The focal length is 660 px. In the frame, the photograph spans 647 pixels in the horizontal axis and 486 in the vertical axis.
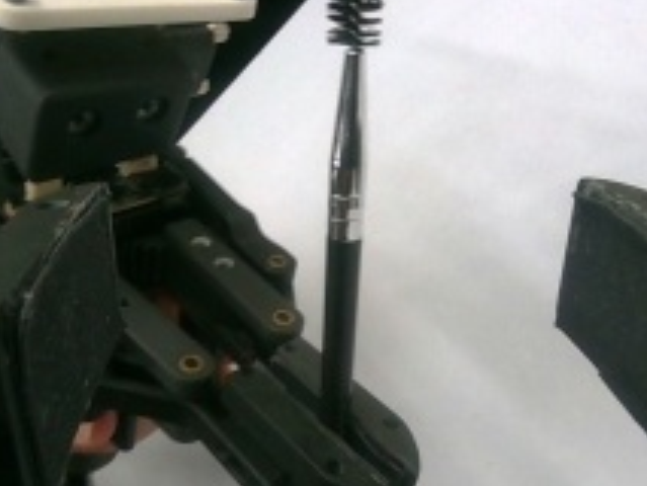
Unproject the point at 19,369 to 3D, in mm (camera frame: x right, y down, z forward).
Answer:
(-32, 13, 69)

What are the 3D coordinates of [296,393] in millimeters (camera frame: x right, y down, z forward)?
(-6, 33, 146)

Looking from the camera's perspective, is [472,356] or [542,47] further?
[542,47]

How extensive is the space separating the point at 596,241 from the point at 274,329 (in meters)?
0.08

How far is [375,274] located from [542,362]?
3.59 inches

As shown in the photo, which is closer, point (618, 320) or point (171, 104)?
point (618, 320)

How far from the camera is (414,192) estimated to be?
300 mm

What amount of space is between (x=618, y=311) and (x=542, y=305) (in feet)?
0.45

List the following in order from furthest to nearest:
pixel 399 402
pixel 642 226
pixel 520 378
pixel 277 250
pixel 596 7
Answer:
pixel 596 7 → pixel 399 402 → pixel 520 378 → pixel 277 250 → pixel 642 226

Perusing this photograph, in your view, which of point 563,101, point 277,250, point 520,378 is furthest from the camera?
point 563,101

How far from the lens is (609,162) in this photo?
24.1 centimetres

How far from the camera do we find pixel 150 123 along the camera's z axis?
174 mm

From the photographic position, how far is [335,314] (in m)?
0.11

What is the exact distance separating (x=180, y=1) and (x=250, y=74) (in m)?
0.34

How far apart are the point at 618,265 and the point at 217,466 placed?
22.4 centimetres

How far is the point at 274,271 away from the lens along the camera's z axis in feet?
0.57

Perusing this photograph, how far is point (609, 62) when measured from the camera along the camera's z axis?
27.0 cm

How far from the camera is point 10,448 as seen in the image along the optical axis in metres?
0.07

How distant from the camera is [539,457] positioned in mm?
195

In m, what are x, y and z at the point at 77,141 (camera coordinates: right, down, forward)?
(-0.061, -0.025, 0.161)

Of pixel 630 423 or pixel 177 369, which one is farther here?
pixel 630 423

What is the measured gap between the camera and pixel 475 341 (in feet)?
0.76
